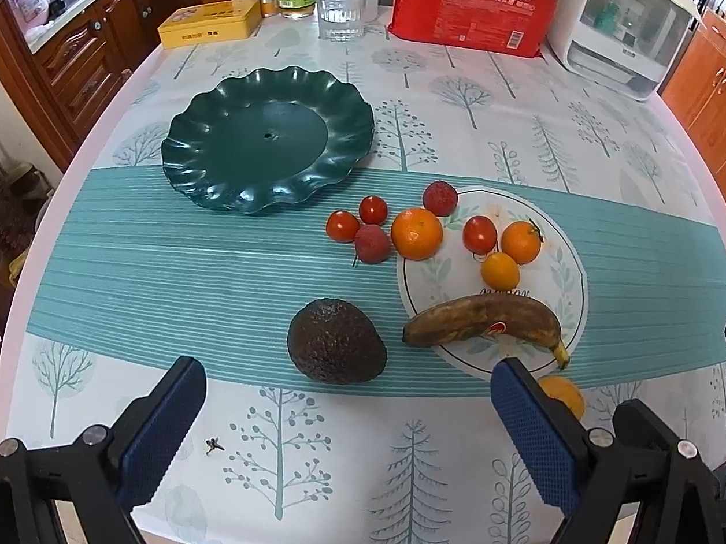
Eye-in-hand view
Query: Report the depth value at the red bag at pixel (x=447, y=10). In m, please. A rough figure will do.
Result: 0.44 m.
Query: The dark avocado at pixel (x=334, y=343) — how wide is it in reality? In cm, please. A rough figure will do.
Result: 7 cm.
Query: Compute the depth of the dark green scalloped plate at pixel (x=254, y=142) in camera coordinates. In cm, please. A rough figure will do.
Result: 38 cm.
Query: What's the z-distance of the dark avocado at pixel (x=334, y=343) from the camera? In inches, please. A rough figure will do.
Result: 9 in.
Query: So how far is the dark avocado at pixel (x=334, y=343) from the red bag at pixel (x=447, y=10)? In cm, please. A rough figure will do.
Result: 53 cm.
